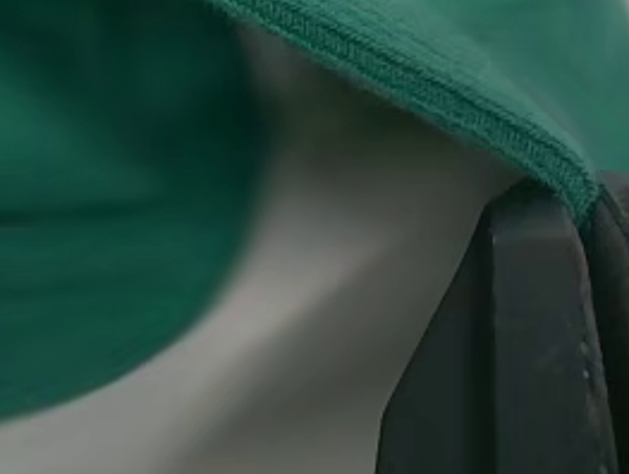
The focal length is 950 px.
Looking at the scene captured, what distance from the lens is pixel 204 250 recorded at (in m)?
0.111

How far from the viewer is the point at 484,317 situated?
0.224 feet

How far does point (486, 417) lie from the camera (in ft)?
0.203

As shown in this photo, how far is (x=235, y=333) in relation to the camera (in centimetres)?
11.0

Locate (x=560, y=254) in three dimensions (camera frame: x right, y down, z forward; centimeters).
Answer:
(1.9, 0.1, 7.1)

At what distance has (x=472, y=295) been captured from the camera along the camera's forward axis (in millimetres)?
72

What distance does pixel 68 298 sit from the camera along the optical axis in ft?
0.349

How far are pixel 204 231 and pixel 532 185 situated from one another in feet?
0.147

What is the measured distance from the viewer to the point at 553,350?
6.4 cm

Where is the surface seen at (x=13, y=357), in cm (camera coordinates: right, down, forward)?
(-3.0, 1.2, 10.4)

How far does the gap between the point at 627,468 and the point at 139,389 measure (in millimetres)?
60

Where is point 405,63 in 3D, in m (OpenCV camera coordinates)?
(0.008, -0.015, 0.079)

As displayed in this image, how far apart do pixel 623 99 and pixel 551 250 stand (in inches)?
3.00

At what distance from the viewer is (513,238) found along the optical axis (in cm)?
7.3

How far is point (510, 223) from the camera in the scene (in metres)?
0.075

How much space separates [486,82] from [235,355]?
0.045 meters
